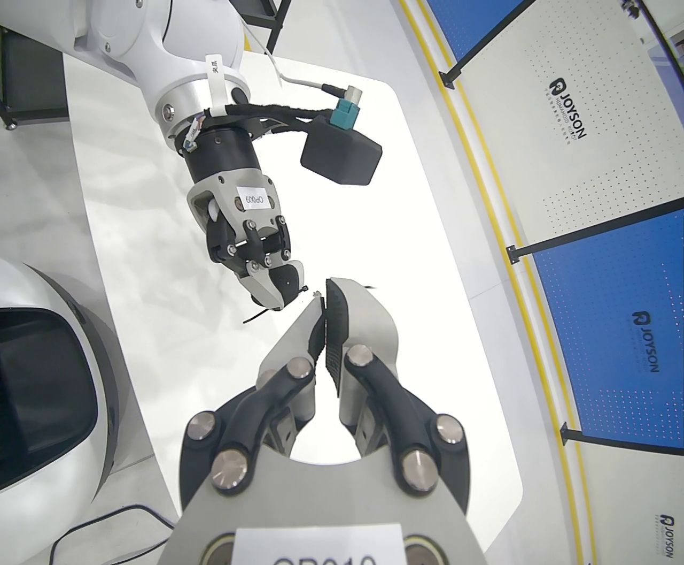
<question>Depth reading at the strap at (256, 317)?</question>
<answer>0.331 meters</answer>
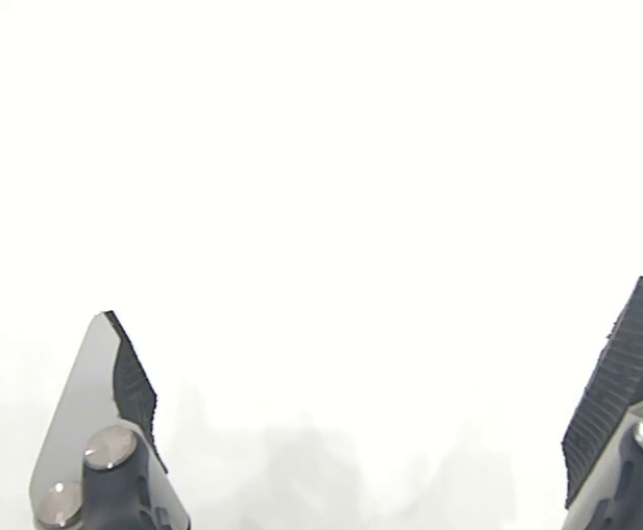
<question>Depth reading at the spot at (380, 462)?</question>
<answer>0.185 meters</answer>
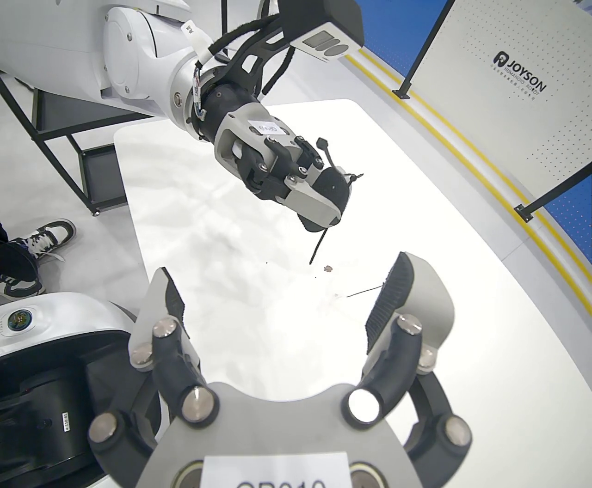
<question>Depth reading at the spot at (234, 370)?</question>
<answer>0.263 meters</answer>
